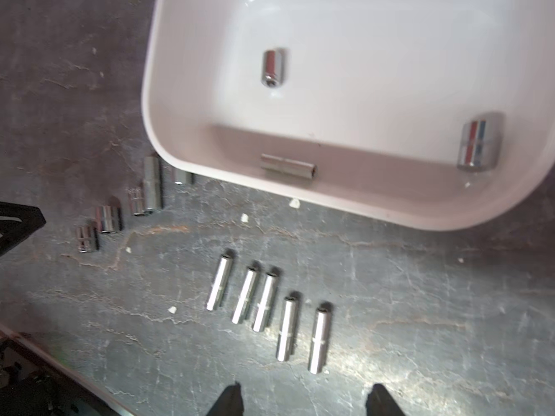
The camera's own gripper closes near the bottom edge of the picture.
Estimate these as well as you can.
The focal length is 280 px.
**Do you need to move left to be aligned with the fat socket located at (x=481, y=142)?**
nope

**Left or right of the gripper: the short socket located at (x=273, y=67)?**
left

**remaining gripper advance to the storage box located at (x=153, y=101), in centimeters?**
15.6 cm

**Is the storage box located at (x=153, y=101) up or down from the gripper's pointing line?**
up

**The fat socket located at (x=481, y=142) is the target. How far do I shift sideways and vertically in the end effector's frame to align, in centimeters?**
right: 10.8 cm / up: 6.3 cm

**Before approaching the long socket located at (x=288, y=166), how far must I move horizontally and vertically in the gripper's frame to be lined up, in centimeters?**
left: 1.2 cm / up: 3.8 cm

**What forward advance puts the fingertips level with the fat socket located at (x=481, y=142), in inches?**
4.6 in

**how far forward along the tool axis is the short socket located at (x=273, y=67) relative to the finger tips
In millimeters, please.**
199 mm

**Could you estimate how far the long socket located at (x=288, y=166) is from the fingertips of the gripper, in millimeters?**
171 mm

